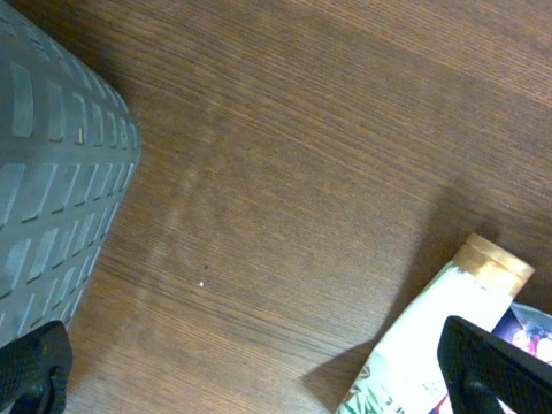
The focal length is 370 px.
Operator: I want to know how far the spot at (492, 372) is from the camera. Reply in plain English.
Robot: 0.077 meters from the camera.
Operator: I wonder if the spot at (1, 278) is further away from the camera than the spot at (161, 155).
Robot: no
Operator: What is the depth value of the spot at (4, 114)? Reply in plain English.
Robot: Depth: 0.112 meters.
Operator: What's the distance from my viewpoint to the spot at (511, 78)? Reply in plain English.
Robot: It's 0.300 meters away.
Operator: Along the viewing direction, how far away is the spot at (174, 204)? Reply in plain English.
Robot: That's 0.311 meters.
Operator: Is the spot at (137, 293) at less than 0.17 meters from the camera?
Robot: no
